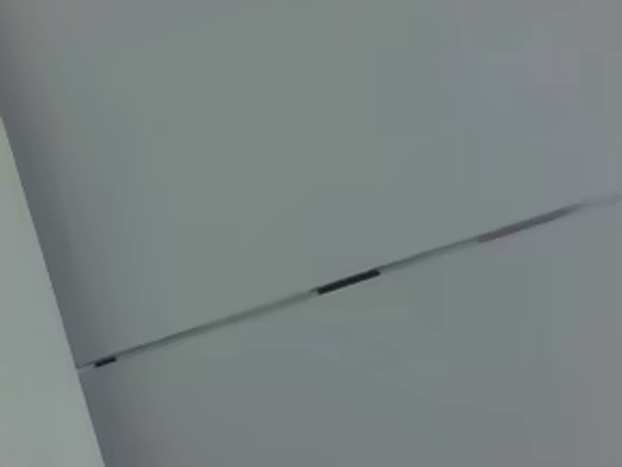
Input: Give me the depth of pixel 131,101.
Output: 87.6 cm
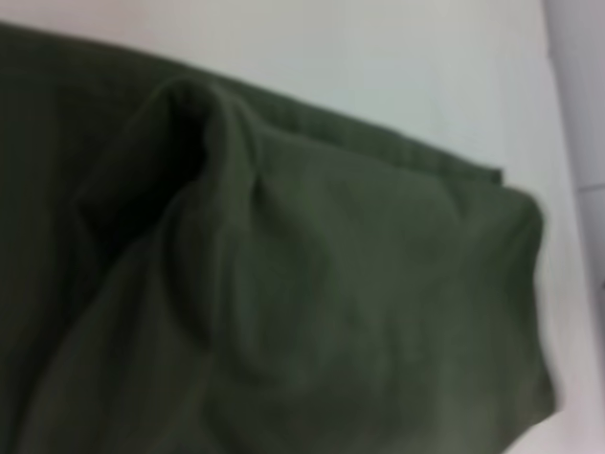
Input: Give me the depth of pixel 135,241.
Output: 22.7 cm
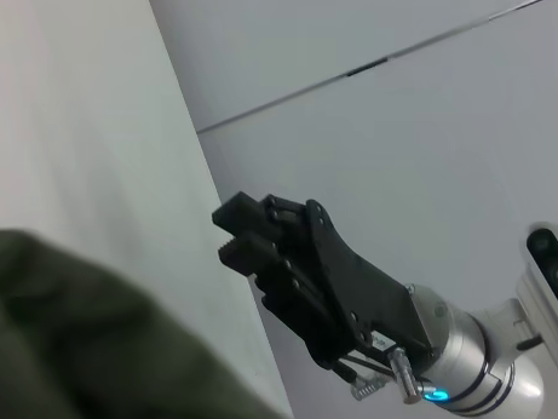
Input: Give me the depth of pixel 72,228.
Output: 43.4 cm
